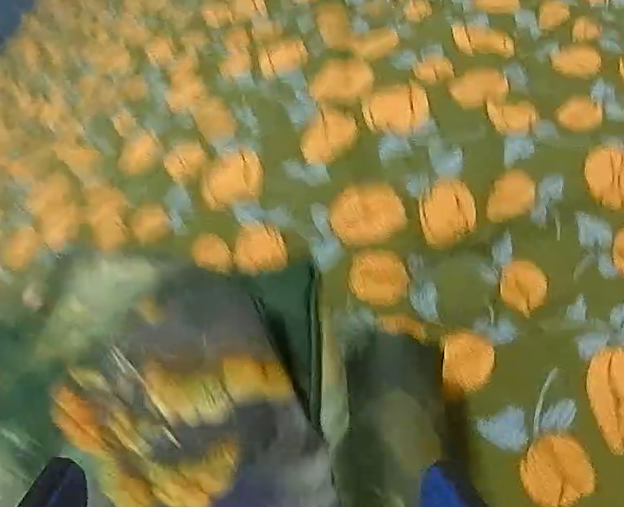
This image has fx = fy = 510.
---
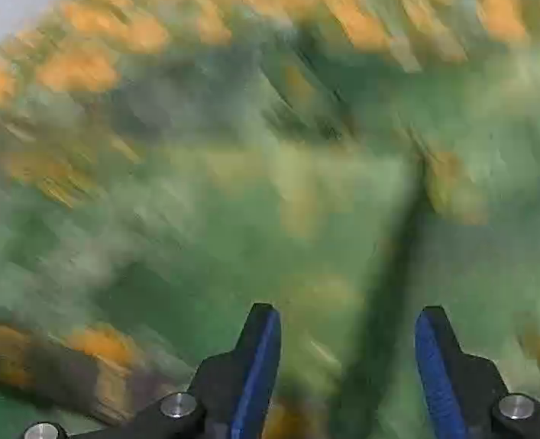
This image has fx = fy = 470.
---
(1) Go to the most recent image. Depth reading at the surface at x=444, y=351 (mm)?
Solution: 90 mm
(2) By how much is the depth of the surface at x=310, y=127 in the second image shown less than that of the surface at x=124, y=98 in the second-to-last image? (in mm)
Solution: 216 mm
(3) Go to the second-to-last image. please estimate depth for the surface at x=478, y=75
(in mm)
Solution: 300 mm
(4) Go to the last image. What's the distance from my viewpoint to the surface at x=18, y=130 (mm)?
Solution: 341 mm
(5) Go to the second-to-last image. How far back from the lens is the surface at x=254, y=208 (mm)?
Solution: 305 mm
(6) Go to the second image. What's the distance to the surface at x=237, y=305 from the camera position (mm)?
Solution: 182 mm
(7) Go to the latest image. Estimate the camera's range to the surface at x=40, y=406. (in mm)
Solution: 193 mm
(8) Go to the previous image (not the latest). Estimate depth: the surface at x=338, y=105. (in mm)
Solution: 334 mm
